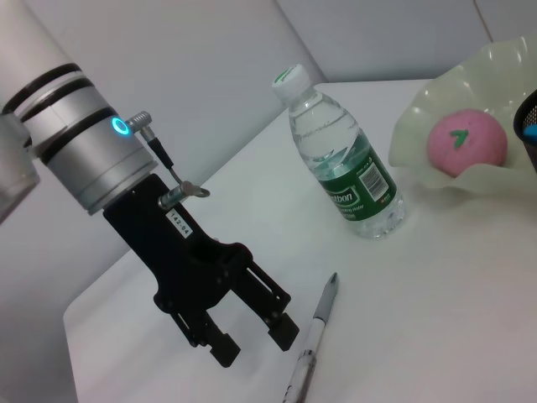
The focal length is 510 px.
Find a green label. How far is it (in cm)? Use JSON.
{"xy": [366, 189], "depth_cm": 45.8}
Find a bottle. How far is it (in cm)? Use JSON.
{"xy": [336, 150], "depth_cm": 44.0}
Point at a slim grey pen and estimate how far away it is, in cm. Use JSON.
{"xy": [297, 389], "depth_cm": 39.6}
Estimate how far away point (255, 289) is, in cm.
37.7
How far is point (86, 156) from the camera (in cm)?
33.8
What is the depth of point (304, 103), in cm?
43.2
